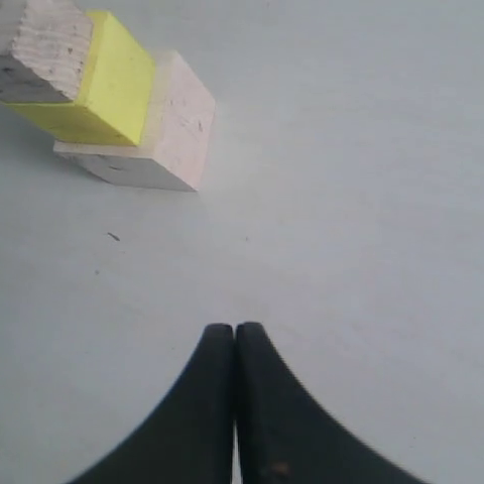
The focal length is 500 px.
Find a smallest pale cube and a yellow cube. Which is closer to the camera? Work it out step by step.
Smallest pale cube: pixel (167, 161), depth ≈ 34.0 cm
Yellow cube: pixel (107, 113), depth ≈ 29.1 cm
Depths: 29.1 < 34.0
Closer to the camera: yellow cube
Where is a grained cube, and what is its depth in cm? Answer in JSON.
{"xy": [22, 49], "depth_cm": 23.6}
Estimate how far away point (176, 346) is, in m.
0.369
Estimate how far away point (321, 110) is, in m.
0.373
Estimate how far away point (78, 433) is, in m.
0.380
